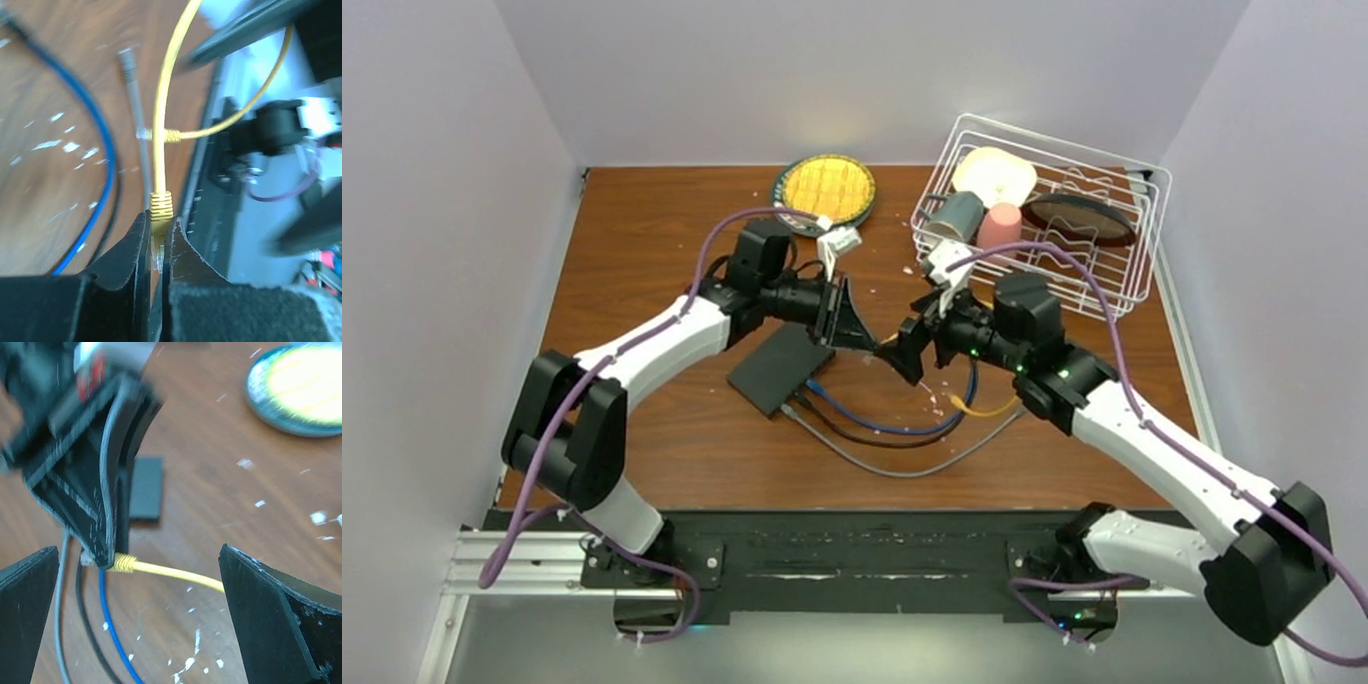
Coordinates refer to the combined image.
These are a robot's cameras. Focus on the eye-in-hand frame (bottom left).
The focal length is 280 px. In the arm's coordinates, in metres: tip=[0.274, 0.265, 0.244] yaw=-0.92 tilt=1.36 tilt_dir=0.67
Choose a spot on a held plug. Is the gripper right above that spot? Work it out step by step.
Held plug: pixel (124, 563)
Spot straight below the gripper: (156, 615)
Error right in the picture ≈ -0.016 m
Error up in the picture ≈ 0.012 m
Picture right, in the arm's axes = (cos(yaw), sin(yaw)) = (cos(-0.92), sin(-0.92)) = (0.606, -0.796)
Picture up, in the arm's axes = (-sin(yaw), cos(yaw)) = (0.796, 0.606)
Move = error right × picture right + error up × picture up = -0.016 × (0.606, -0.796) + 0.012 × (0.796, 0.606) = (0.000, 0.020) m
Target = tip + move = (0.274, 0.265) + (0.000, 0.020) = (0.274, 0.285) m
Distance to move = √(0.000² + 0.020²) = 0.02000 m
Lined up (within 0.02 m)? 0.02000 ≥ 0.02, so no
